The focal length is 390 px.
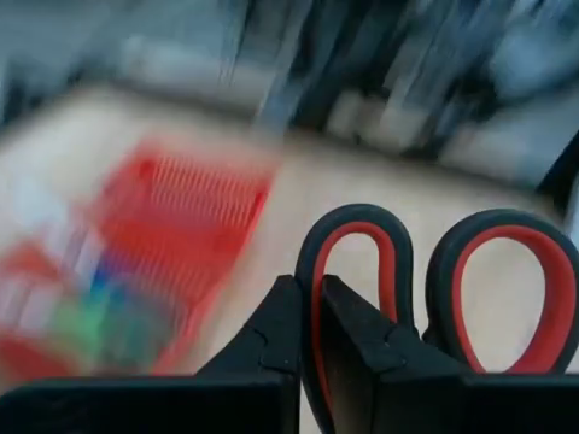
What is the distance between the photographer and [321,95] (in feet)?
1.994

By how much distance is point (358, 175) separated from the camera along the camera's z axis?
0.507 m

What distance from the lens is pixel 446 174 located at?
54.6 cm

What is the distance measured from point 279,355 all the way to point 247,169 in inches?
16.54

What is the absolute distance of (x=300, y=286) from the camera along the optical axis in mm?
98

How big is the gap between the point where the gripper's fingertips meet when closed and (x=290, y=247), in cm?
28.5

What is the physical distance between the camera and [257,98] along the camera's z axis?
0.596m

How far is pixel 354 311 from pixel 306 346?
1.8 centimetres

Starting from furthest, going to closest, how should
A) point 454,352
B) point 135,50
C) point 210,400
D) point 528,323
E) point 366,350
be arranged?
point 135,50
point 528,323
point 454,352
point 366,350
point 210,400

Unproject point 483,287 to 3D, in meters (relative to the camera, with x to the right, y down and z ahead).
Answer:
(0.195, 0.072, 0.404)

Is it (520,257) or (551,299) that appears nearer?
(551,299)

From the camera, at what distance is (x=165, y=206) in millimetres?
401

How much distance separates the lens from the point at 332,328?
0.081m

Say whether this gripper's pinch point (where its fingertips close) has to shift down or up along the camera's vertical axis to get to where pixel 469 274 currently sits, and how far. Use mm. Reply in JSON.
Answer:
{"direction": "down", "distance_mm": 39}

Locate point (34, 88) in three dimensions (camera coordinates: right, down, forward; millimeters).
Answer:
(-341, -172, 499)

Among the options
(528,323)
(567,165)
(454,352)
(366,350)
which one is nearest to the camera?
(366,350)

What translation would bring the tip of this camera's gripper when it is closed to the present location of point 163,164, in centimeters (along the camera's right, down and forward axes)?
(-14.5, -7.9, 32.0)

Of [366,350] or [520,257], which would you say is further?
[520,257]

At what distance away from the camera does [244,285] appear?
13.86 inches

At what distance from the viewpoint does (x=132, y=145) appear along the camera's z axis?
470 mm

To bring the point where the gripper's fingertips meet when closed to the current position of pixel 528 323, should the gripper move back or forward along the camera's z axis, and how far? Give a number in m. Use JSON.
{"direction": "forward", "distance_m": 0.271}

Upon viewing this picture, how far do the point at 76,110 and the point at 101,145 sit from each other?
0.089m

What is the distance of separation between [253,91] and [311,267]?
0.552 m

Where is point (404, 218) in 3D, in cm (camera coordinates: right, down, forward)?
(13.2, 0.2, 46.0)

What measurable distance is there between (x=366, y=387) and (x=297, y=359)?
1.2 centimetres

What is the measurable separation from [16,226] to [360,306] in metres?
0.382

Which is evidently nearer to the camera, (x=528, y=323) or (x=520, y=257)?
(x=528, y=323)
